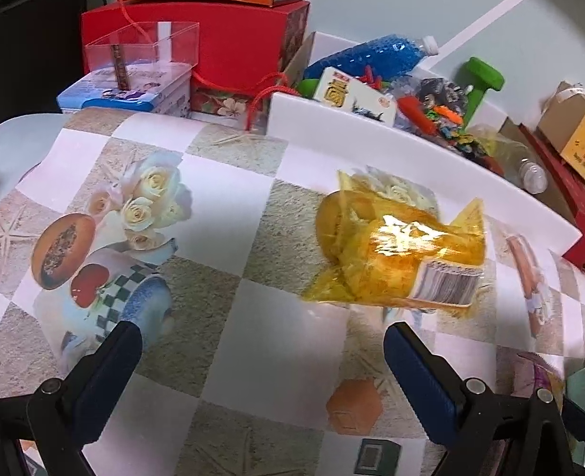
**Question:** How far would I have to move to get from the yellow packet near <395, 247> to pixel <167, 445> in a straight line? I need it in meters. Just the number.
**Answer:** 0.135

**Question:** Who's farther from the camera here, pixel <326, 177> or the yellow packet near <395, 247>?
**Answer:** pixel <326, 177>

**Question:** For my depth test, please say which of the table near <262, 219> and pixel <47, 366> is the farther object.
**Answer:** table near <262, 219>

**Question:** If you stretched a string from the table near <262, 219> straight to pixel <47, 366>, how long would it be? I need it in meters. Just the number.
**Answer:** 0.146

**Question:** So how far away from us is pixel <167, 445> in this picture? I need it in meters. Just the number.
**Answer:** 0.095

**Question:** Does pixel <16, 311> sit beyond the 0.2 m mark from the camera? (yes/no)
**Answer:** No.

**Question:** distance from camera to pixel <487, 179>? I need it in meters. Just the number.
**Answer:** 0.224

